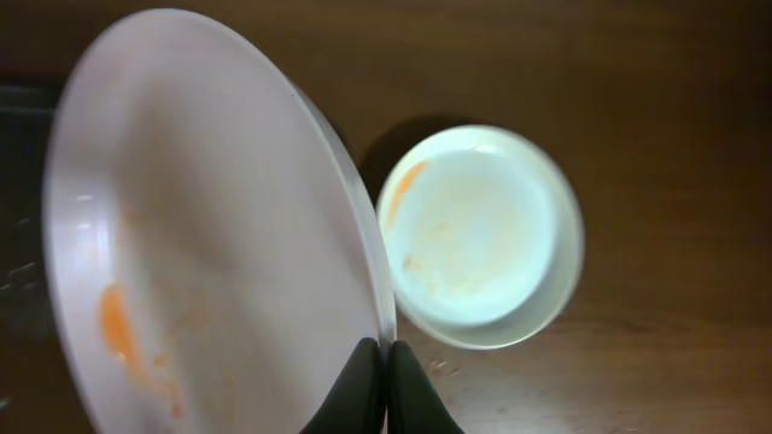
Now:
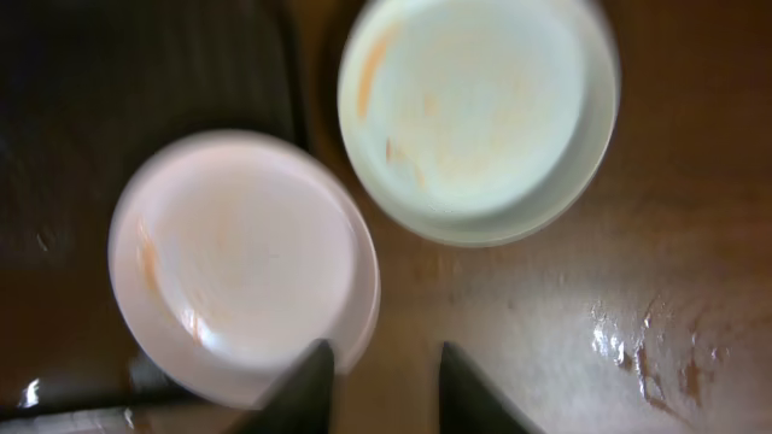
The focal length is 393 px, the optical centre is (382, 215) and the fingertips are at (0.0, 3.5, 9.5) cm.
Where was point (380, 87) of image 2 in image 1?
[406, 210]
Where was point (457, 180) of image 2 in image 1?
[461, 291]
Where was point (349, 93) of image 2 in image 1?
[383, 208]
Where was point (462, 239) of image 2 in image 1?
[463, 341]
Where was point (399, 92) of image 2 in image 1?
[421, 214]
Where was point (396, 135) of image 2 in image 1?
[415, 250]
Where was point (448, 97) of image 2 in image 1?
[457, 224]
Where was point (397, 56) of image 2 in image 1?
[421, 190]
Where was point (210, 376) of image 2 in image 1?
out of view
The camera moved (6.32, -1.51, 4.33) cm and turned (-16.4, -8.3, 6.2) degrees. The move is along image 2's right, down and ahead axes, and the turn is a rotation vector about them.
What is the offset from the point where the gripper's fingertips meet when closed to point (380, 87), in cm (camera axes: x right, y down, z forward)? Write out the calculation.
Same point in image 1: (406, 210)
Lens distortion: small
Without the rotation = (406, 210) rotated by (16.4, 8.3, -6.2) degrees = (460, 87)
Disparity in x = 460 − 380 = 80 px
Pixels from centre = 460 − 382 = 78 px
Depth = (focal length × move right − pixels from centre × move ahead) ÷ disparity = (393 × 6.32 − 78 × 4.33) ÷ 80 = (2483.76 − 337.74) ÷ 80 = 2146.02 ÷ 80 = 26.8 cm
Right of the camera = (x − centre x) × depth ÷ focal length = (380 − 382) × 26.8 ÷ 393 = -0.1 cm
Down from the camera = (y − centre y) × depth ÷ focal length = (87 − 215) × 26.8 ÷ 393 = -8.7 cm
From the fingertips = (right, down, depth) − fingertips = (-0.1, -8.7, 26.8) − (0.0, 3.5, 9.5) = (-0.1, -12.2, 17.3) cm
Would closing now pinch that exact spot? no
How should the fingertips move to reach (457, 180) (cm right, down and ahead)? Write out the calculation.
Same point in image 1: (461, 291)
Lens distortion: small
Without the rotation = (461, 291) rotated by (16.4, 8.3, -6.2) degrees = (523, 166)
Disparity in x = 523 − 457 = 66 px
Pixels from centre = 523 − 382 = 141 px
Depth = (focal length × move right − pixels from centre × move ahead) ÷ disparity = (393 × 6.32 − 141 × 4.33) ÷ 66 = (2483.76 − 610.53) ÷ 66 = 1873.23 ÷ 66 = 28.4 cm
Right of the camera = (x − centre x) × depth ÷ focal length = (457 − 382) × 28.4 ÷ 393 = 5.4 cm
Down from the camera = (y − centre y) × depth ÷ focal length = (180 − 215) × 28.4 ÷ 393 = -2.5 cm
From the fingertips = (right, down, depth) − fingertips = (5.4, -2.5, 28.4) − (0.0, 3.5, 9.5) = (5.4, -6.0, 18.9) cm
Would closing now pinch that exact spot? no
